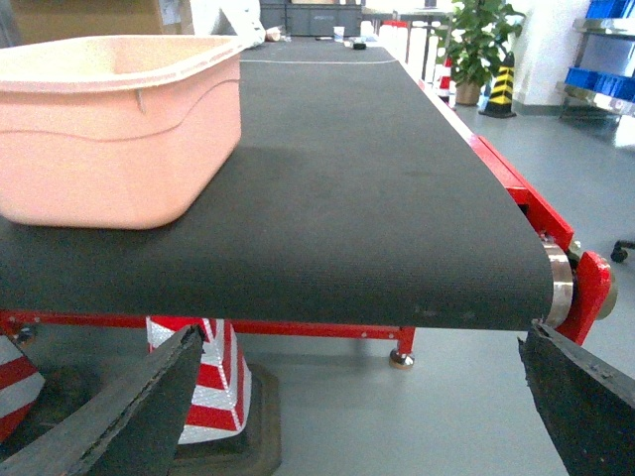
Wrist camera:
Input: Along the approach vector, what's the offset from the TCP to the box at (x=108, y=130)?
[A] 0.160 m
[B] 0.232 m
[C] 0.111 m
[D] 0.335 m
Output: [B] 0.232 m
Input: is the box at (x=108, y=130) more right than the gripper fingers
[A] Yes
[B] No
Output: [B] No
